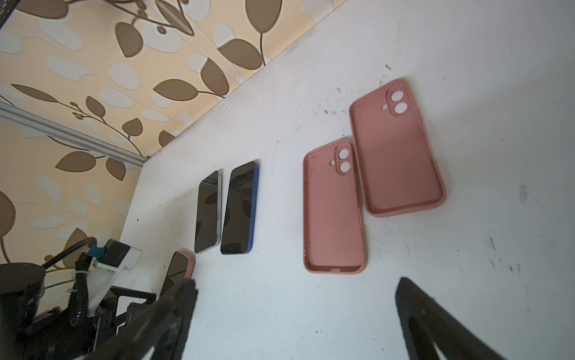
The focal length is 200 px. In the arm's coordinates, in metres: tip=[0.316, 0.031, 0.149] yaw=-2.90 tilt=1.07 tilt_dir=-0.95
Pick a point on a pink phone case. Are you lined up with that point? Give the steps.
Pink phone case: pixel (334, 244)
Going straight down, the gripper lands at: (373, 289)
Error right in the image ≈ -0.035 m
Error up in the image ≈ 0.043 m
Image right, in the arm's axes = (cos(yaw), sin(yaw)) = (cos(-2.90), sin(-2.90)) = (-0.971, -0.239)
Image up, in the arm's axes = (-sin(yaw), cos(yaw)) = (0.239, -0.971)
Move = error right * image right + error up * image up = -0.035 * (-0.971, -0.239) + 0.043 * (0.239, -0.971) = (0.044, -0.033) m
New position = tip + move = (0.316, 0.031) + (0.044, -0.033) = (0.360, -0.002) m
Length of the move = sqrt(0.044^2 + (-0.033)^2) = 0.055 m
Lined up (within 0.02 m)? 0.055 >= 0.02, so no
